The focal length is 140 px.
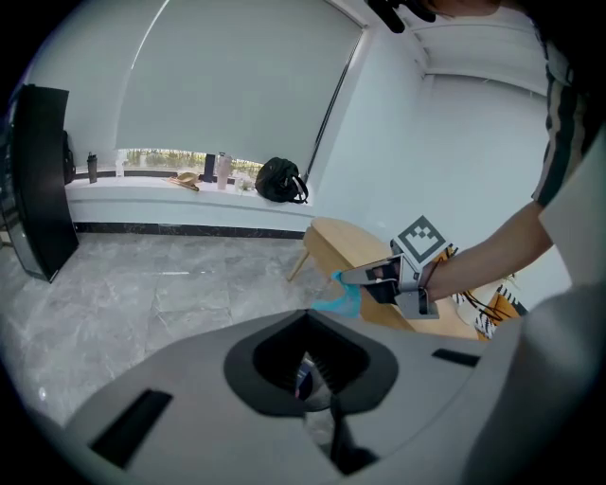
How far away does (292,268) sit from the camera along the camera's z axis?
106.8 cm

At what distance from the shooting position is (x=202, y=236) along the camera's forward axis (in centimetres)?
102.0

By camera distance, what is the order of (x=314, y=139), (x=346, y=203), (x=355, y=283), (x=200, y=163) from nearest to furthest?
(x=355, y=283)
(x=200, y=163)
(x=314, y=139)
(x=346, y=203)

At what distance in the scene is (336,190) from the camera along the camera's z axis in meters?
1.368

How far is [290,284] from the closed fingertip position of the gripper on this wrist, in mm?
842

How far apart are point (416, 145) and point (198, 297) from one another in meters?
2.460

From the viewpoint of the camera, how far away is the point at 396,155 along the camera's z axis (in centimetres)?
142.5

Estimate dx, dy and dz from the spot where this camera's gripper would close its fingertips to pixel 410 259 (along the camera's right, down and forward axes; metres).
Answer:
(0.143, -0.028, 0.062)

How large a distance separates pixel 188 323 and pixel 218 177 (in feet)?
3.153

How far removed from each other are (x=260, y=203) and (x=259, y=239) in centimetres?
34.3

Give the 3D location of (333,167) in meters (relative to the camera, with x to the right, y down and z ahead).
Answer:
(0.282, -0.672, 1.204)

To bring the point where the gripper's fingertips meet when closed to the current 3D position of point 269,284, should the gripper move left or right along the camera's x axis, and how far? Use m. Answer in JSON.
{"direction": "left", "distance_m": 0.215}

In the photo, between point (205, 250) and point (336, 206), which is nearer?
point (205, 250)

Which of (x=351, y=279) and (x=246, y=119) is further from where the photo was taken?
(x=246, y=119)

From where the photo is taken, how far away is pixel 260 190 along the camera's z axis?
1.065 metres

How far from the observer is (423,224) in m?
0.169

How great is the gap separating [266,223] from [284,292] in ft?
2.128

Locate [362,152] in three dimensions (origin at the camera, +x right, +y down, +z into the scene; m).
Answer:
(0.589, -0.884, 1.229)

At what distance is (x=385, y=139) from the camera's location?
1.248 meters

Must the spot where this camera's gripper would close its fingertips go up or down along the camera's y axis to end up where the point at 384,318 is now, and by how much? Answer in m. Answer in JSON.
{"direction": "down", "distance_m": 0.182}

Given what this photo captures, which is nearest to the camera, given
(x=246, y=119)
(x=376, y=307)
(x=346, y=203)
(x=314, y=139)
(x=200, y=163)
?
(x=376, y=307)

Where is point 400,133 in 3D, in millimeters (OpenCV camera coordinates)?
(1152, -1281, 1261)

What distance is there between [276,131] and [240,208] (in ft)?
2.386

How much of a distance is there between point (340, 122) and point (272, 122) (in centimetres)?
58.0

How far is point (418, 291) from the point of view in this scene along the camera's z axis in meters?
0.176

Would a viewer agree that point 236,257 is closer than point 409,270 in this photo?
No

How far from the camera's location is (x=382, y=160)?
1388 mm
